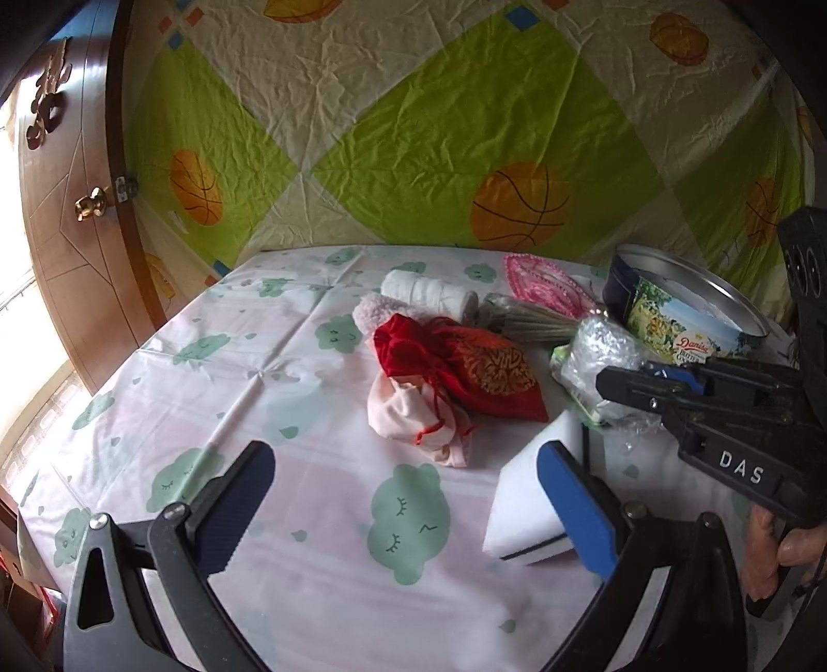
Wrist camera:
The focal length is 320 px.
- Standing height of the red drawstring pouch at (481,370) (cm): 5.8
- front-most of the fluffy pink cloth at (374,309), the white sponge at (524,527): white sponge
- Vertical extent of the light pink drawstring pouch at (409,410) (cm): 4.6
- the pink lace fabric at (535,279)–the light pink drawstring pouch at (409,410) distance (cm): 18.4
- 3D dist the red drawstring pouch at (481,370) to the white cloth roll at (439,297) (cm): 8.0
